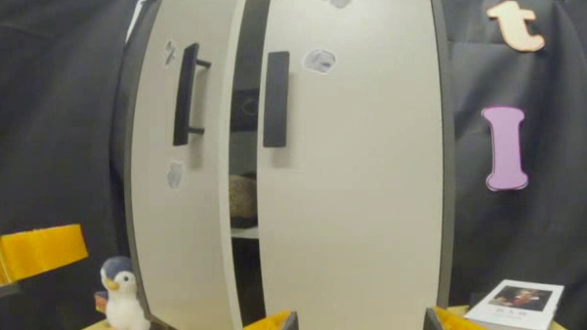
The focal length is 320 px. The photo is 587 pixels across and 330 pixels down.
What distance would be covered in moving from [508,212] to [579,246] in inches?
13.29

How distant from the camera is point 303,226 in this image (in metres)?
0.409

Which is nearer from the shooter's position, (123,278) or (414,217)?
(414,217)

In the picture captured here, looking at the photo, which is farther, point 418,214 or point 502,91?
point 502,91

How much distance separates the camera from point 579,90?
2.298ft

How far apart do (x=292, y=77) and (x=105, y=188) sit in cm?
70.5

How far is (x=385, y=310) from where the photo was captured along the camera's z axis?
380mm

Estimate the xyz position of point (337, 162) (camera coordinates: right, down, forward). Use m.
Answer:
(0.056, -0.004, 0.399)

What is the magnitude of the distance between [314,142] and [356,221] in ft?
0.422

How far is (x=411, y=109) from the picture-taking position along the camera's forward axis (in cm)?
38.1

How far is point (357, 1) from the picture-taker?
0.400 meters

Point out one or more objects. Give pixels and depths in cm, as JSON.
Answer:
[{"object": "shoe cabinet", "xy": [353, 172], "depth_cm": 39.5}]

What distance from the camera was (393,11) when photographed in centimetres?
38.9

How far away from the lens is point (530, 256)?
74.9 cm

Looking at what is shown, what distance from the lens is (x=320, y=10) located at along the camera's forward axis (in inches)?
16.21

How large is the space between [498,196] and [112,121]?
1200 mm

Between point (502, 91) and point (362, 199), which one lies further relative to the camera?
point (502, 91)

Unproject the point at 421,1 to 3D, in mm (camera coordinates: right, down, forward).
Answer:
(174, -285, 381)
